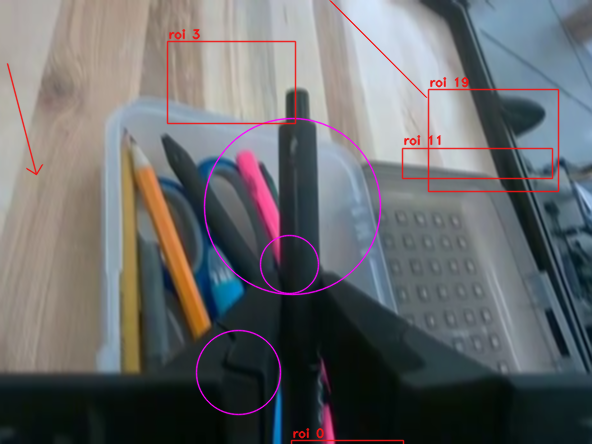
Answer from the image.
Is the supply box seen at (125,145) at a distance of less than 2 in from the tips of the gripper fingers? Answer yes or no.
no
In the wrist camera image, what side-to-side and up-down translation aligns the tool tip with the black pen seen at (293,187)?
left: 0.1 in, up: 1.0 in
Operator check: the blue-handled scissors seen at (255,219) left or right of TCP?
left
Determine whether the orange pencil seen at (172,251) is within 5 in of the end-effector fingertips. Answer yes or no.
yes
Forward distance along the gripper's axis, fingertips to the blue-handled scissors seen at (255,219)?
3.3 in
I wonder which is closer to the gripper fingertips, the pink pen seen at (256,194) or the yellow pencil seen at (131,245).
the yellow pencil
